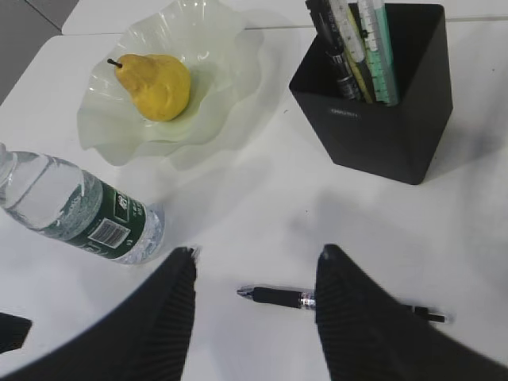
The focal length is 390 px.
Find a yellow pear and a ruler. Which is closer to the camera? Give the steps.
Yellow pear: at (155, 79), depth ~ 41.1 cm
Ruler: at (379, 59), depth ~ 25.9 cm
Depths: 25.9 < 41.1
Closer: ruler
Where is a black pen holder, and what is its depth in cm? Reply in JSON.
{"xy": [379, 139], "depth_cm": 24.8}
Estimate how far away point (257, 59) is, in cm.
43.9
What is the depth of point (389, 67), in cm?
26.1
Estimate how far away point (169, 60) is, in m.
0.43
